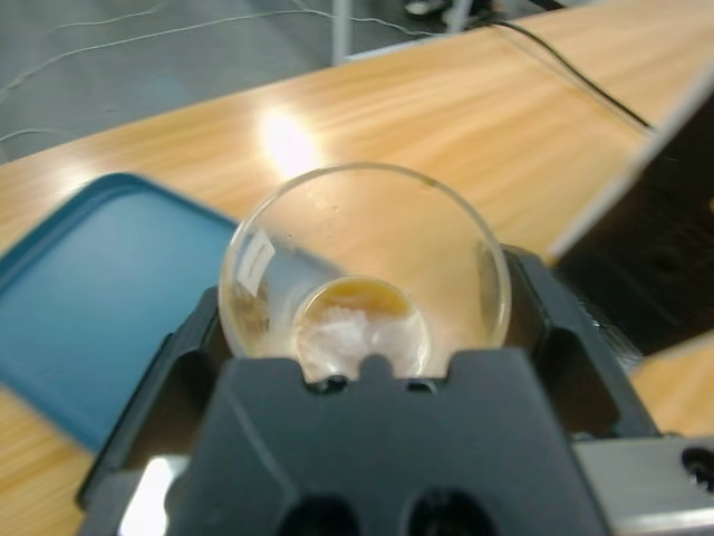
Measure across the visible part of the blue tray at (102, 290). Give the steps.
True size: about 16.9 cm
Edges: (21, 394), (165, 190)
Size in the image = sqrt((165 - 21)^2 + (394 - 190)^2) = 250 px
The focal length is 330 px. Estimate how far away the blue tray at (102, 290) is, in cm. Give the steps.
Depth = focal length * true size / size in the image = 330 * 16.9 / 250 = 22.3 cm
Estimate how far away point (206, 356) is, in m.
0.08
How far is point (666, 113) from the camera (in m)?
0.40
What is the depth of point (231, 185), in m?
0.28
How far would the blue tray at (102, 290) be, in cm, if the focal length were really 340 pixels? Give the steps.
Depth = focal length * true size / size in the image = 340 * 16.9 / 250 = 23.0 cm
